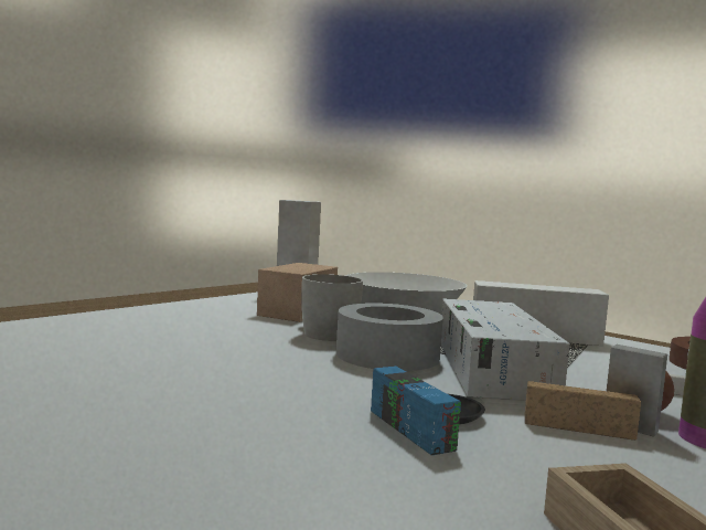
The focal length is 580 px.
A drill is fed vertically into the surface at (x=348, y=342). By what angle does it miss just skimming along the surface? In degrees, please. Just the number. 0
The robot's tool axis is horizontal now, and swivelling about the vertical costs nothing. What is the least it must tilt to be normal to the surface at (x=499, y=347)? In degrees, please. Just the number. 0
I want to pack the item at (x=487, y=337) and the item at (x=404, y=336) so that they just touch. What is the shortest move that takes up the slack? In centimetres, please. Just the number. 0.9
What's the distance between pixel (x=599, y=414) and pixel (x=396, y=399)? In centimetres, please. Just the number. 16.1
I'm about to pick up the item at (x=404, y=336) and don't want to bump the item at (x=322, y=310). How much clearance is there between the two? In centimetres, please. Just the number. 1.1
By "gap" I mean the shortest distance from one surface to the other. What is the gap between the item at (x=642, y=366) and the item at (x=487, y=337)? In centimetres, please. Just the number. 4.0
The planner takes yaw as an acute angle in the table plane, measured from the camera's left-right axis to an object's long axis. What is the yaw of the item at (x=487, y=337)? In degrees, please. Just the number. 89
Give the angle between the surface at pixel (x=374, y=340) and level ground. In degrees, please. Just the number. 90
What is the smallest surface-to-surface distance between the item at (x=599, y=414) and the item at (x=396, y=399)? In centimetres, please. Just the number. 8.5
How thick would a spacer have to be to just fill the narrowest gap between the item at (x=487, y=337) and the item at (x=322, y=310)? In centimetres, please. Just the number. 9.9
